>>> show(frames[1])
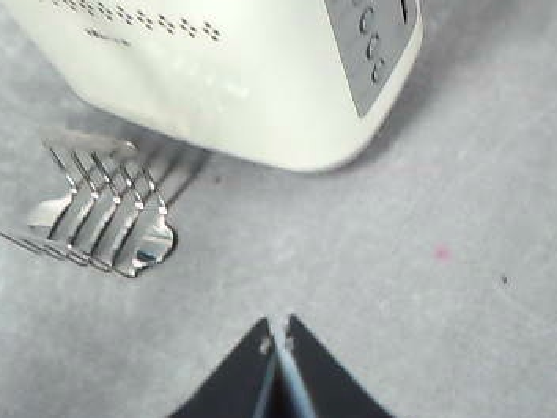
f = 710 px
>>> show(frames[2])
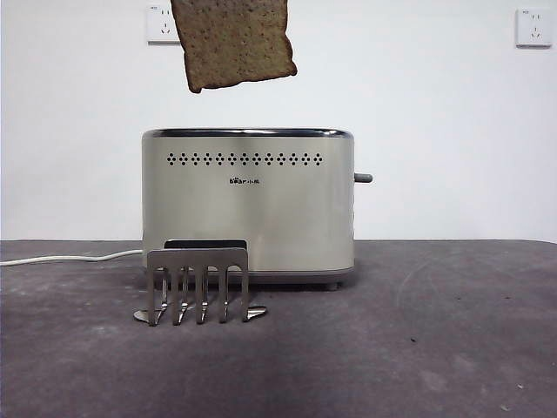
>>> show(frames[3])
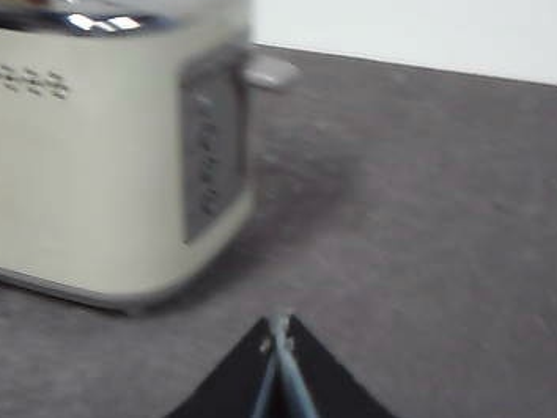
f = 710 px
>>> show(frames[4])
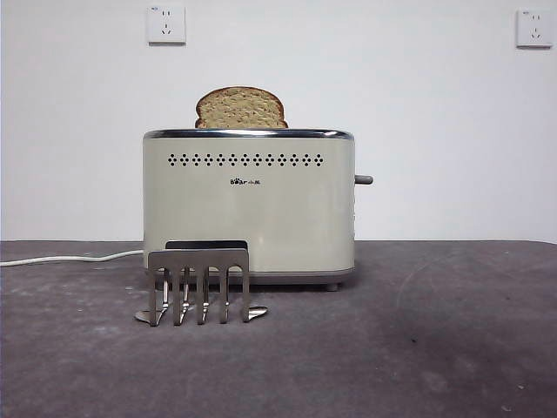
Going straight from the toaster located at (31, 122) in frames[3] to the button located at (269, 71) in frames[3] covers 13.0 centimetres.
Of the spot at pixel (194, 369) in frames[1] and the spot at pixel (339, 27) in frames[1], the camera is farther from the spot at pixel (194, 369) in frames[1].
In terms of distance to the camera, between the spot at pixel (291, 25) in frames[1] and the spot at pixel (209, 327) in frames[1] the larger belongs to the spot at pixel (209, 327) in frames[1].
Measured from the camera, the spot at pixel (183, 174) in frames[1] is 48.8 centimetres away.
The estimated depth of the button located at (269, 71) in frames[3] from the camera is 39.4 centimetres.
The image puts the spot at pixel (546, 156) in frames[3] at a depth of 60.8 centimetres.
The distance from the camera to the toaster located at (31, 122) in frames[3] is 35.1 centimetres.
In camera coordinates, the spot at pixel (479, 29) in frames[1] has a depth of 48.2 centimetres.
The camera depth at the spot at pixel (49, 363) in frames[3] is 38.4 centimetres.
